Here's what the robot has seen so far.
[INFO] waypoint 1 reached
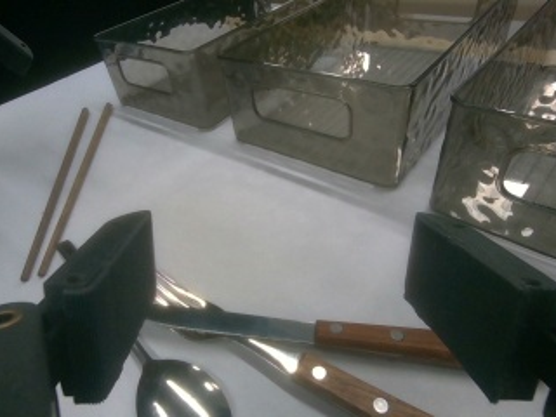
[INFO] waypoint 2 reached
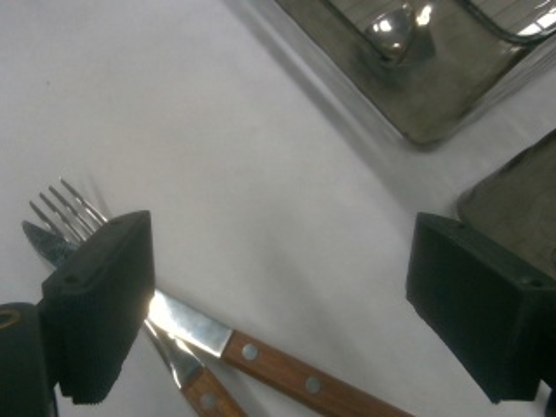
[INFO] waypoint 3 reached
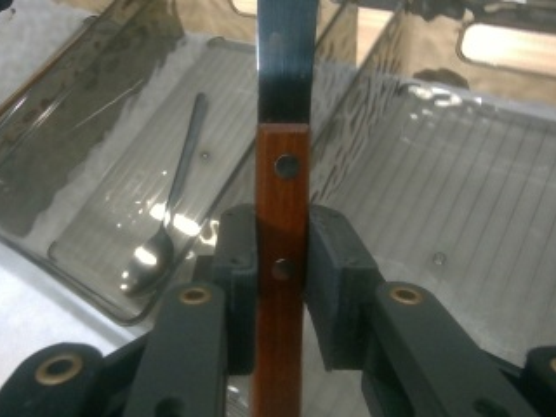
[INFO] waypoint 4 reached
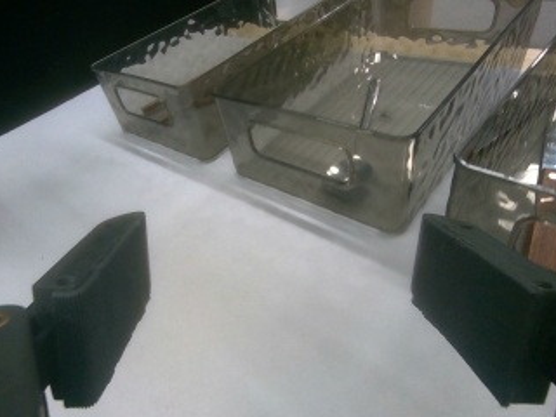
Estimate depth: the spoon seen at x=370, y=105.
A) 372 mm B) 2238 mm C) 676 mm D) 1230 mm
A)
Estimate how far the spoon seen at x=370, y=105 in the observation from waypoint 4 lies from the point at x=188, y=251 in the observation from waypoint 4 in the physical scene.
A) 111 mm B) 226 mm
B)
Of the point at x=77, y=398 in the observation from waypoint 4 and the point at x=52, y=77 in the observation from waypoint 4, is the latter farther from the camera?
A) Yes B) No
A)
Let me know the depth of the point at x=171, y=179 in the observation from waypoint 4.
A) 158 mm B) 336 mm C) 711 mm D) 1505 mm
B)
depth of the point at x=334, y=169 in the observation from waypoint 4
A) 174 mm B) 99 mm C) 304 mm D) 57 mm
C)
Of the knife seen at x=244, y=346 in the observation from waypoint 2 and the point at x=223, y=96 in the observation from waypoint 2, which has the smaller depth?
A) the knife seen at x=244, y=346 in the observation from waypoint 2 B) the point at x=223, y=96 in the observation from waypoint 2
A)
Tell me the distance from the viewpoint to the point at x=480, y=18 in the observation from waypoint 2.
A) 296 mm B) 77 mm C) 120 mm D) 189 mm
C)
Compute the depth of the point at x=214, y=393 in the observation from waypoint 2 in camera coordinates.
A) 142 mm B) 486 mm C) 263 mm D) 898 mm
A)
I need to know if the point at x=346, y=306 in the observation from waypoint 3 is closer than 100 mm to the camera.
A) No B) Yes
B)
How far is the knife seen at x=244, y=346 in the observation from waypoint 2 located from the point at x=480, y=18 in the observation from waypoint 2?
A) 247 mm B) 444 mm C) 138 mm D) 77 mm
C)
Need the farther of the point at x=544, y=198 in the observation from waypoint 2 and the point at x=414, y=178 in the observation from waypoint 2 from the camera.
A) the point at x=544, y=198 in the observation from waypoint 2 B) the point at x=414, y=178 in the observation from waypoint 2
B)
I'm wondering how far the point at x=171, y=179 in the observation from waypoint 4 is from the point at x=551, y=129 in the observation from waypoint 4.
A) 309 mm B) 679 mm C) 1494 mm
A)
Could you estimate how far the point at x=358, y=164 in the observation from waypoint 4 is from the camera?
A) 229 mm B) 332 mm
A)
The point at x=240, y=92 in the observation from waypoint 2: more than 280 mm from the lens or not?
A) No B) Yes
A)
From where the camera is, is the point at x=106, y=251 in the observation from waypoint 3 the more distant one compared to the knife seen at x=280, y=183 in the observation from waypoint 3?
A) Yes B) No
A)
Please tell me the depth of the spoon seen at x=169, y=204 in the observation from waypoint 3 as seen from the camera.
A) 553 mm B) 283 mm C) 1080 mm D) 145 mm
B)
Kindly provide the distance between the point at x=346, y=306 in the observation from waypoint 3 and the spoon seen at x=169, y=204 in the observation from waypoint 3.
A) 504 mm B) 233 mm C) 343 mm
B)
